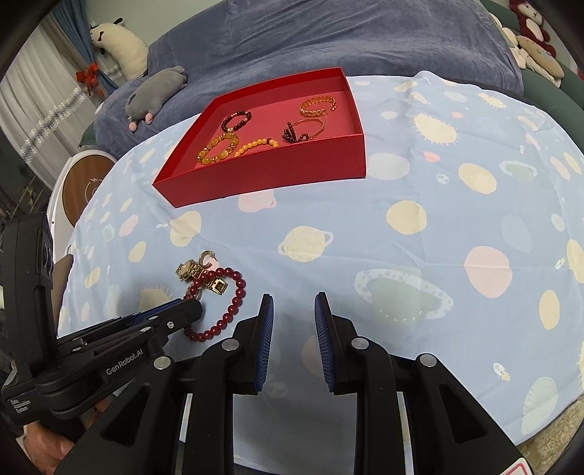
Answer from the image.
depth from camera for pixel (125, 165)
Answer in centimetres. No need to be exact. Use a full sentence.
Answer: The estimated depth of pixel (125, 165) from the camera is 47 cm.
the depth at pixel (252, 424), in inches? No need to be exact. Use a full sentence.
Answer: Looking through the camera, pixel (252, 424) is about 5 in away.
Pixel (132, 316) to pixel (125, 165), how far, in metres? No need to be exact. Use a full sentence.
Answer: Pixel (125, 165) lies at a distance from pixel (132, 316) of about 0.54 m.
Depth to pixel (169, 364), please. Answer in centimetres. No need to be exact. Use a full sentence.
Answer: The camera sees pixel (169, 364) at a depth of 6 cm.
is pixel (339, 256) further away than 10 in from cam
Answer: no
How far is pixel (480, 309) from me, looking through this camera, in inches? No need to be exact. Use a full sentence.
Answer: From the viewpoint of this photo, pixel (480, 309) is 5 in away.
